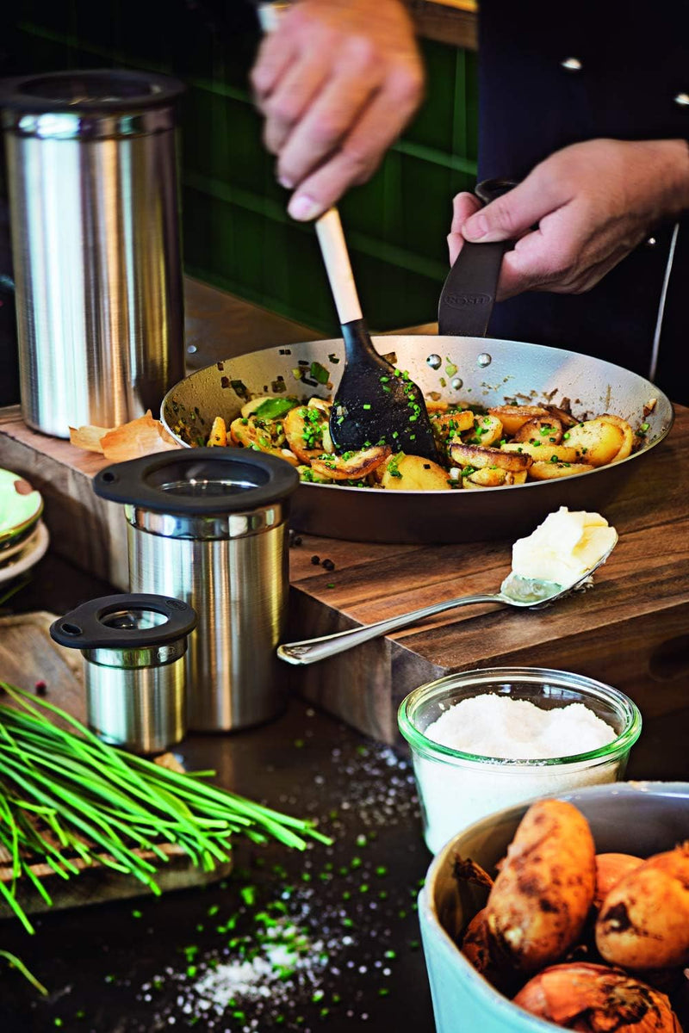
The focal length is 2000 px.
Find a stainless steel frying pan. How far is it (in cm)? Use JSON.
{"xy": [450, 382], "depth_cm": 125.6}
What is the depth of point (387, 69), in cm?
69.8
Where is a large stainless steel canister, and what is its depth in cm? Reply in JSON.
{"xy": [214, 568], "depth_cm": 95.2}
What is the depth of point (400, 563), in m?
1.072
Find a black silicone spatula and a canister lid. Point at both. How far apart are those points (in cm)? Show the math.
Black silicone spatula: at (368, 371), depth ≈ 110.9 cm
Canister lid: at (198, 481), depth ≈ 96.1 cm
Gap across the image ≈ 10.5 cm
Depth gap = 110.9 - 96.1 = 14.8 cm
Straight-line distance = √(gap across the image² + depth gap²) = √(10.5² + 14.8²) = 18.1 cm
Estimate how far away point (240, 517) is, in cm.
93.7
